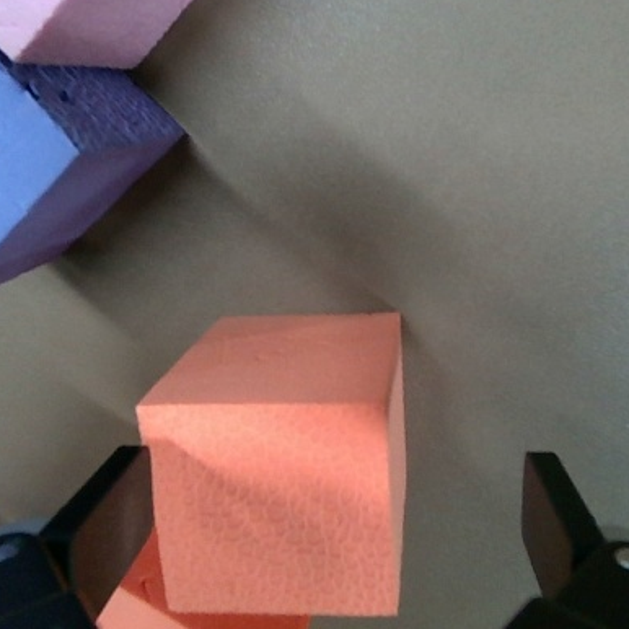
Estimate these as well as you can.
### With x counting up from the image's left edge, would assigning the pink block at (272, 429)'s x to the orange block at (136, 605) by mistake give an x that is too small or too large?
Too large

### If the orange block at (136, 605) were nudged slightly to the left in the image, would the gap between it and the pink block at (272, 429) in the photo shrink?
No

